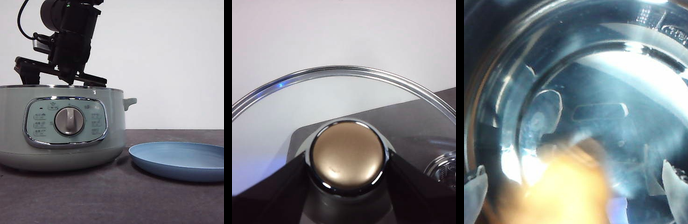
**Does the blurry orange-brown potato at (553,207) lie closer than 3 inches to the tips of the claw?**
yes

